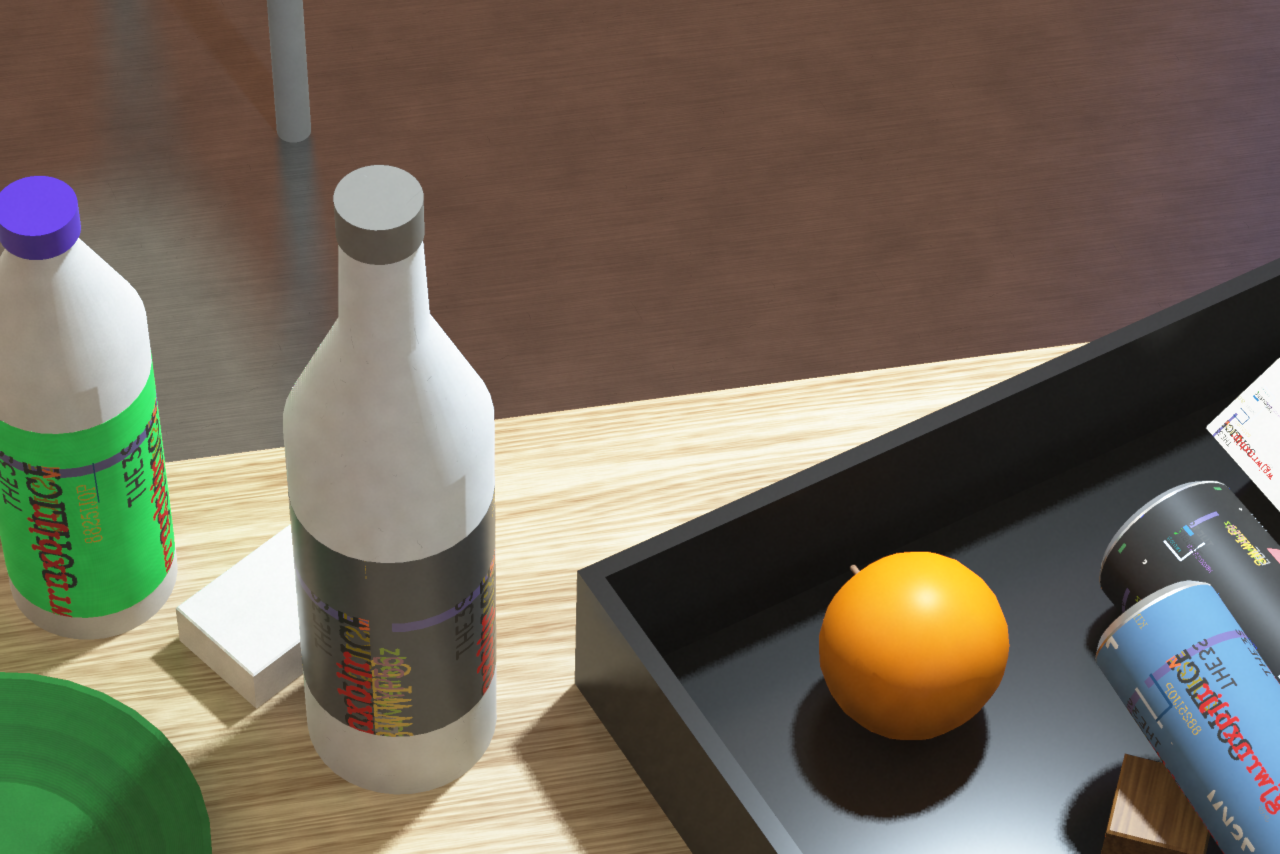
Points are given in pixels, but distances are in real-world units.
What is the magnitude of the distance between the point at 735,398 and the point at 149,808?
1.061 feet

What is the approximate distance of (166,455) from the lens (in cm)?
256.4

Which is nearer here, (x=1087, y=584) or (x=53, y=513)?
(x=53, y=513)

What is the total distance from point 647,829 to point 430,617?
14.2 centimetres

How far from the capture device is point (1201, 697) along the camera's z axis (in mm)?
1273

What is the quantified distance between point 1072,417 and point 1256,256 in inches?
52.82

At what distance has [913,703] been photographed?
4.326ft

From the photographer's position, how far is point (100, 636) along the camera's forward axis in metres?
1.389

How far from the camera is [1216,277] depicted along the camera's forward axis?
271.0cm

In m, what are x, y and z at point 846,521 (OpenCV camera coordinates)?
(0.084, 0.038, 1.390)

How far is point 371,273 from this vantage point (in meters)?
1.147

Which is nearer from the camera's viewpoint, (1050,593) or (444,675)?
(444,675)

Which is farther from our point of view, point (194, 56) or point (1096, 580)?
point (194, 56)

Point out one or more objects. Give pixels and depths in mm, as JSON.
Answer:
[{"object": "box", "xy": [249, 622], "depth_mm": 1368}]

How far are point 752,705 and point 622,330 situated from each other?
1.297 m

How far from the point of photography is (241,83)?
281.9 centimetres

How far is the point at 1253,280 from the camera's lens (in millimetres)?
1432

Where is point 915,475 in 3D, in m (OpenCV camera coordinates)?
(0.112, 0.020, 1.393)
